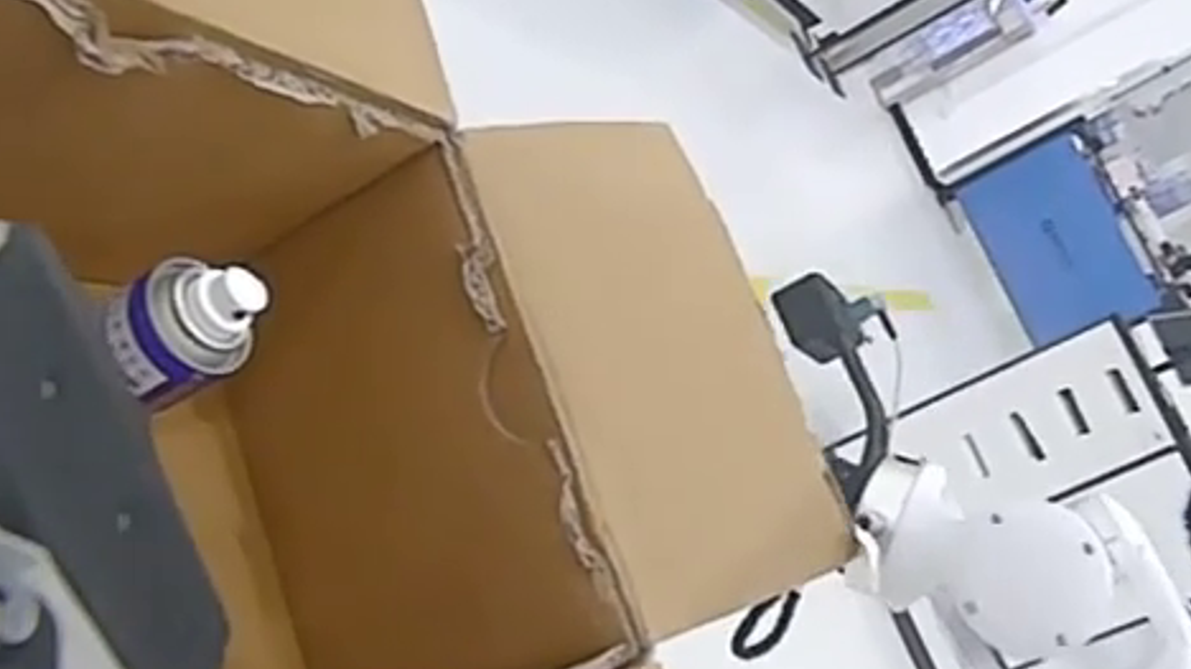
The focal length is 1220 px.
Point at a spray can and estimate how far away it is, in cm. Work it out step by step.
Location: (184, 329)
Endpoints: (161, 266), (218, 380)
Span in the image = sqrt((218 - 161)^2 + (380 - 266)^2) = 127 px
Actual span ≈ 4.4 cm
Distance = focal length * actual span / span in the image = 1220 * 4.4 / 127 = 42.3 cm
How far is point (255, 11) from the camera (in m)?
0.413
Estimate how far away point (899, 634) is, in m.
3.208
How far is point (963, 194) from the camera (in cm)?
646.5
